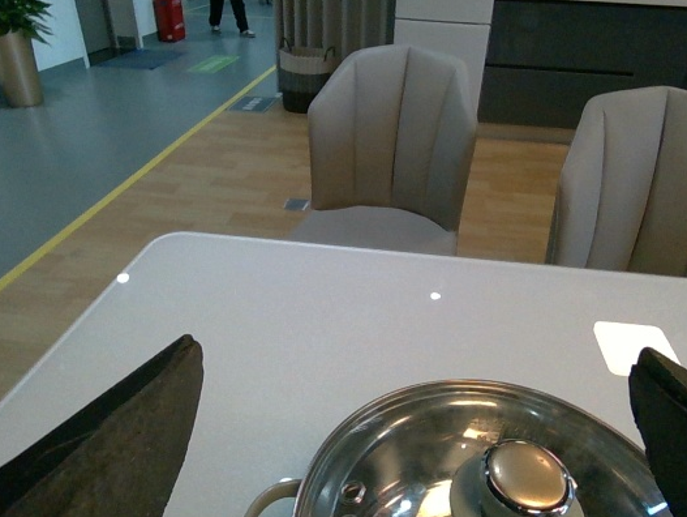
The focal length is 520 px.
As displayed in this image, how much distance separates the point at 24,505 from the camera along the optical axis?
0.200 feet

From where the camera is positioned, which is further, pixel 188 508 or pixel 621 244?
pixel 621 244

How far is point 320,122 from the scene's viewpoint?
1.44m

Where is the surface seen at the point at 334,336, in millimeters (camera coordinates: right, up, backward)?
(-11, -96, -652)

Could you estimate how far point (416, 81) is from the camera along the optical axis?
1.38 metres

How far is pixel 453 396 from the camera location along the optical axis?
37.9 cm

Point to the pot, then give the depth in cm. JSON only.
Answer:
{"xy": [368, 452], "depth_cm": 34.5}

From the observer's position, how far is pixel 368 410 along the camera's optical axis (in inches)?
14.26

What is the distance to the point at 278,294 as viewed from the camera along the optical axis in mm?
725

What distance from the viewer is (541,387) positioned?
1.885ft

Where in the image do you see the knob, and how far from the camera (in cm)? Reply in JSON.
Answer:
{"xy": [524, 483], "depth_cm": 25.6}

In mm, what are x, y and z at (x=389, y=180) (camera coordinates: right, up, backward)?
(138, 233, -1559)

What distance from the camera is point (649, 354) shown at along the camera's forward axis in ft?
0.31

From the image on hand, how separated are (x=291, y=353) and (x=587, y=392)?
1.114ft

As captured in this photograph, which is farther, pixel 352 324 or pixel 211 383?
pixel 352 324

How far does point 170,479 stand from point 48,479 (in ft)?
0.09

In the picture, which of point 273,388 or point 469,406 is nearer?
point 469,406

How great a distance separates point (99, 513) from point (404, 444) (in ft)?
1.03

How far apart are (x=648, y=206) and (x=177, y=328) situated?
1.03 m
